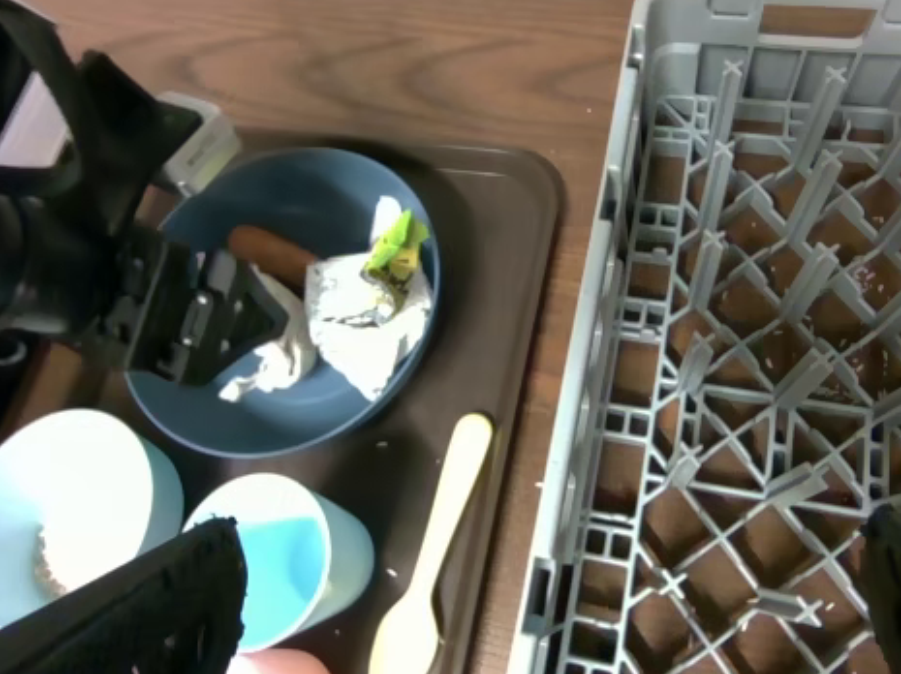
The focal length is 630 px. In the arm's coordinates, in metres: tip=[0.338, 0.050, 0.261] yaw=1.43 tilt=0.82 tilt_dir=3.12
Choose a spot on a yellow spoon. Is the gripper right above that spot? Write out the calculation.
Yellow spoon: pixel (405, 640)
Going straight down, the gripper lands at: (606, 587)
Error right in the image: about -0.108 m
Error up in the image: about -0.027 m
Image right, in the arm's axes = (cos(yaw), sin(yaw)) = (cos(1.43), sin(1.43)) = (0.140, 0.990)
Image up, in the arm's axes = (-sin(yaw), cos(yaw)) = (-0.990, 0.140)
Move = error right * image right + error up * image up = -0.108 * (0.140, 0.990) + (-0.027) * (-0.990, 0.140) = (0.012, -0.111) m
Target = tip + move = (0.338, 0.050) + (0.012, -0.111) = (0.350, -0.061) m
Length of the move = sqrt(0.012^2 + (-0.111)^2) = 0.112 m
Lined up (within 0.02 m)? 0.112 >= 0.02, so no
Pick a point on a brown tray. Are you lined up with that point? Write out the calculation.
Brown tray: pixel (489, 188)
Going straight down, the gripper lands at: (606, 587)
Error right in the image: about -0.073 m
Error up in the image: about 0.258 m
Image right, in the arm's axes = (cos(yaw), sin(yaw)) = (cos(1.43), sin(1.43)) = (0.140, 0.990)
Image up, in the arm's axes = (-sin(yaw), cos(yaw)) = (-0.990, 0.140)
Move = error right * image right + error up * image up = -0.073 * (0.140, 0.990) + 0.258 * (-0.990, 0.140) = (-0.266, -0.036) m
Target = tip + move = (0.338, 0.050) + (-0.266, -0.036) = (0.072, 0.014) m
Length of the move = sqrt((-0.266)^2 + (-0.036)^2) = 0.268 m
Lined up (within 0.02 m)? 0.268 >= 0.02, so no
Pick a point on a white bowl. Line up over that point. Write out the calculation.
White bowl: pixel (74, 479)
Going straight down, the gripper lands at: (606, 587)
Error right in the image: about -0.328 m
Error up in the image: about 0.060 m
Image right, in the arm's axes = (cos(yaw), sin(yaw)) = (cos(1.43), sin(1.43)) = (0.140, 0.990)
Image up, in the arm's axes = (-sin(yaw), cos(yaw)) = (-0.990, 0.140)
Move = error right * image right + error up * image up = -0.328 * (0.140, 0.990) + 0.060 * (-0.990, 0.140) = (-0.105, -0.316) m
Target = tip + move = (0.338, 0.050) + (-0.105, -0.316) = (0.233, -0.266) m
Length of the move = sqrt((-0.105)^2 + (-0.316)^2) = 0.333 m
Already lined up (within 0.02 m)? 0.333 >= 0.02, so no
